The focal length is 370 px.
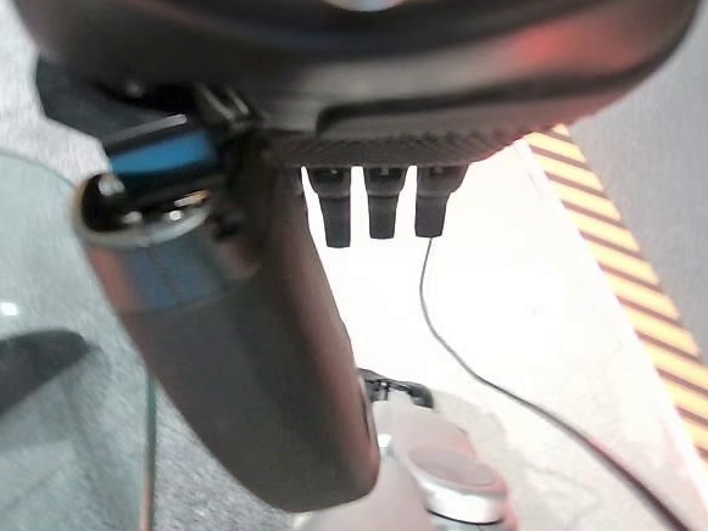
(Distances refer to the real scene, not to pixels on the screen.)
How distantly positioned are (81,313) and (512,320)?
2.372 ft

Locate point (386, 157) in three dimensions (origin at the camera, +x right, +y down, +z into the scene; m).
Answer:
(0.006, -0.020, 0.069)

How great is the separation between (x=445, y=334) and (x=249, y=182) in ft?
1.901

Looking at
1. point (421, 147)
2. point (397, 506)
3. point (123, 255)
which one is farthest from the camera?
point (397, 506)

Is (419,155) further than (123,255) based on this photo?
Yes

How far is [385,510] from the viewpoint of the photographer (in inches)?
8.86

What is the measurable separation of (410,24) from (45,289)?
81.6 centimetres

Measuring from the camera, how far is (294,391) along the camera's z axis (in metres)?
0.056

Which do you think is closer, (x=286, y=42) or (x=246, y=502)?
(x=286, y=42)

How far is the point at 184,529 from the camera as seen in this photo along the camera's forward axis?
0.537m

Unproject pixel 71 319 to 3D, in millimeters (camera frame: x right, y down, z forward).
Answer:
(-484, 93, 625)

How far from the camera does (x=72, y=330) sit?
62.0 cm

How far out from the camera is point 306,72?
0.045 m

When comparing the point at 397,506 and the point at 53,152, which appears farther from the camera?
the point at 53,152

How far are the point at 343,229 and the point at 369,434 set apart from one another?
9.8 centimetres

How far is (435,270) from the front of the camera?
62.3 centimetres

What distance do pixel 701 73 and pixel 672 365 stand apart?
0.522 m

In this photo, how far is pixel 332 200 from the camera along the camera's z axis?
0.468 ft

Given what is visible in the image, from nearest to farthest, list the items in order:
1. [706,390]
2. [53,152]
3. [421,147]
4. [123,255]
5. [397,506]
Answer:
[123,255] → [421,147] → [397,506] → [706,390] → [53,152]

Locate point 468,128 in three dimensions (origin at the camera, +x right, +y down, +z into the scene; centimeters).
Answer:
(1.7, -2.0, 5.5)

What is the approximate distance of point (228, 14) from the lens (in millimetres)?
40

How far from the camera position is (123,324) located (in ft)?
0.148

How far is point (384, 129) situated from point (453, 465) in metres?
0.304
